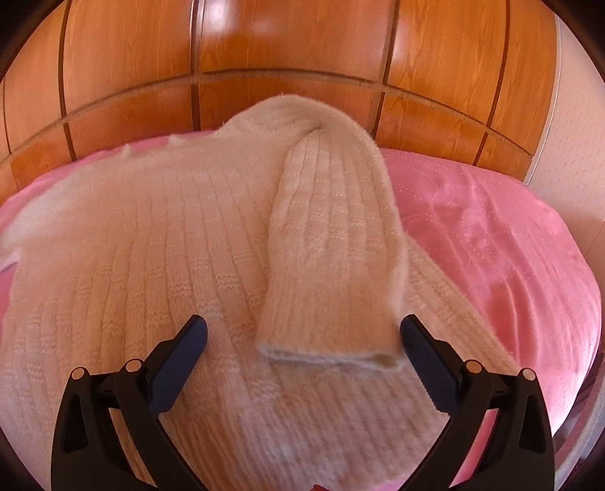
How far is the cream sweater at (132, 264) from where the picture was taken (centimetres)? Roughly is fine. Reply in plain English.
The cream sweater at (132, 264) has a depth from the camera of 14 centimetres.
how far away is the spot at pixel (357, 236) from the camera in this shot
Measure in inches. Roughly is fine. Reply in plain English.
From the lens, the spot at pixel (357, 236) is about 7 inches away.
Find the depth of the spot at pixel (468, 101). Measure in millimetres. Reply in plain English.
The spot at pixel (468, 101) appears at a camera distance of 422 millimetres.
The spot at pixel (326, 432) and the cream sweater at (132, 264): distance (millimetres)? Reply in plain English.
A straight line from the spot at pixel (326, 432) to the cream sweater at (132, 264) would be 165 millimetres long.
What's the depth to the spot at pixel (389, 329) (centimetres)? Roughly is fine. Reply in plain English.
The spot at pixel (389, 329) is at a depth of 11 centimetres.
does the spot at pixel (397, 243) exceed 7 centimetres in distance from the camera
yes
